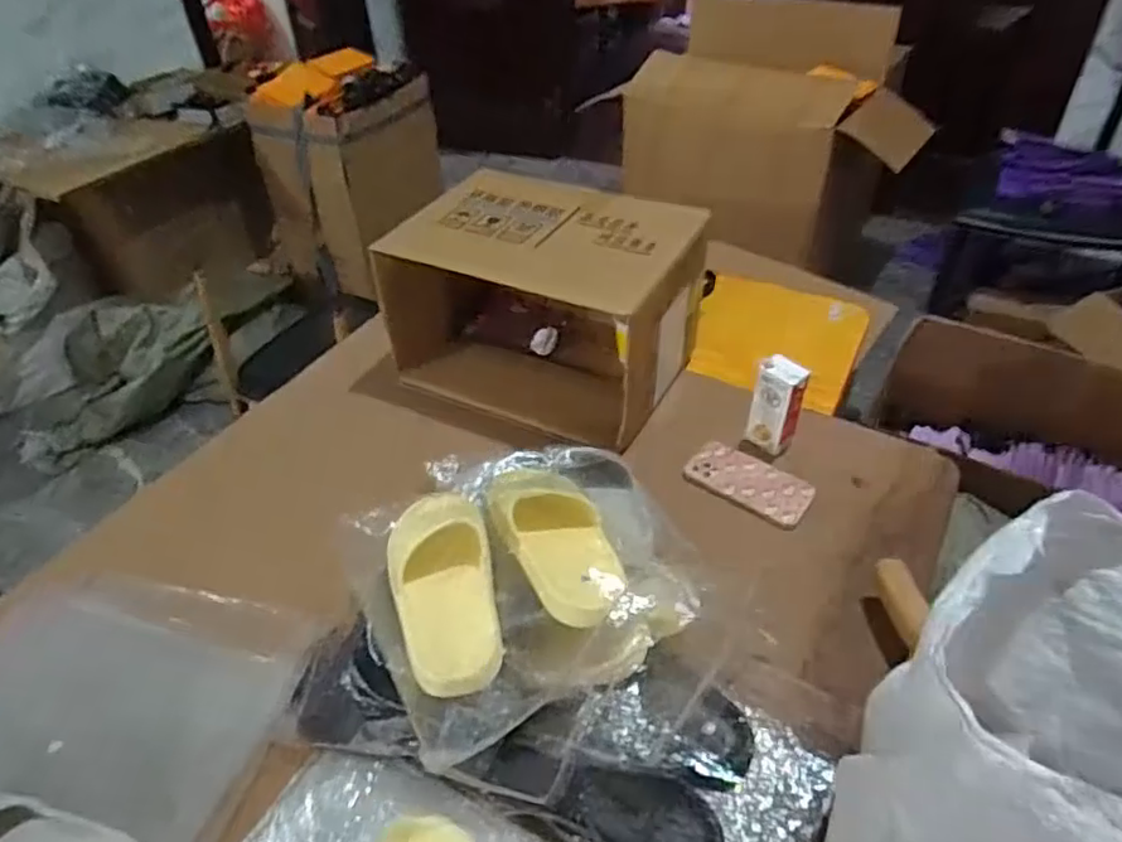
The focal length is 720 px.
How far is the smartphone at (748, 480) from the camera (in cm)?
94.9
